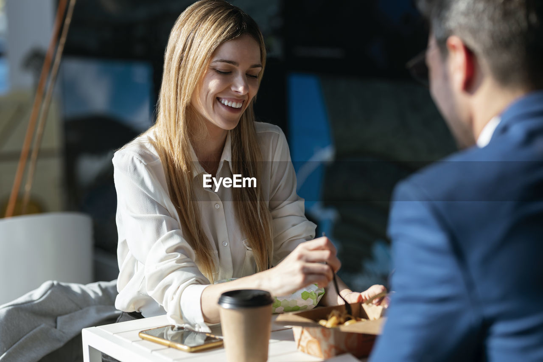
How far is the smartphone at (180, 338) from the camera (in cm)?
193.4
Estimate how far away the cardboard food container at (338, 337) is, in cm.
182.9
